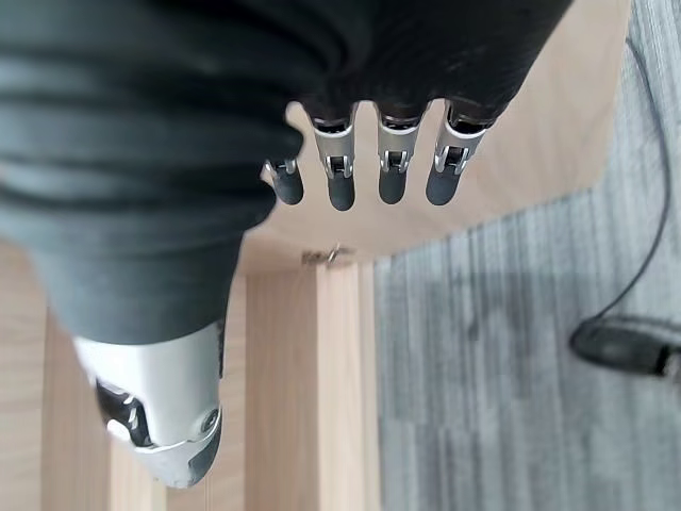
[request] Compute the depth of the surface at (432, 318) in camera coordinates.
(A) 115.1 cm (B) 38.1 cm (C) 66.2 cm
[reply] C
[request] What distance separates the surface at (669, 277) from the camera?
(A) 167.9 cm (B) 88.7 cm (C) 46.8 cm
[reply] C
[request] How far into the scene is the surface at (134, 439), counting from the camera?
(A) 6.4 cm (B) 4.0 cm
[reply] A
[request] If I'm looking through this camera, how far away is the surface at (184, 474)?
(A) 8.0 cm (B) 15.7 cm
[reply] A
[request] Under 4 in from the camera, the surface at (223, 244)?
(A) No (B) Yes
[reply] B
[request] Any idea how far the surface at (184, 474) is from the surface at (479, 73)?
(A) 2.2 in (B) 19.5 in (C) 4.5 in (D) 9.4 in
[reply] C
